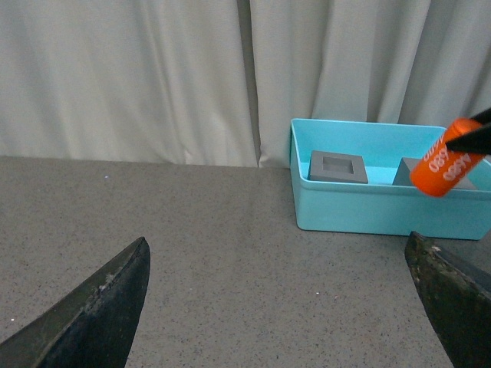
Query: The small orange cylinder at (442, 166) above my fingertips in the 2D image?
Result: Yes.
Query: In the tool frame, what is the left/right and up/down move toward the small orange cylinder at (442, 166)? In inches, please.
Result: Right 8.3 in, down 3.2 in.
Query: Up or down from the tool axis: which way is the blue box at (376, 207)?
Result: Down.
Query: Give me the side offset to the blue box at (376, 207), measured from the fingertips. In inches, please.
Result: Right 7.5 in.
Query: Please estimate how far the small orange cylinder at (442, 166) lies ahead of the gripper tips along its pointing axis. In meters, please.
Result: 0.226 m.
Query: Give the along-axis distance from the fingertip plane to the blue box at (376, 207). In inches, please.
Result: 12.1 in.
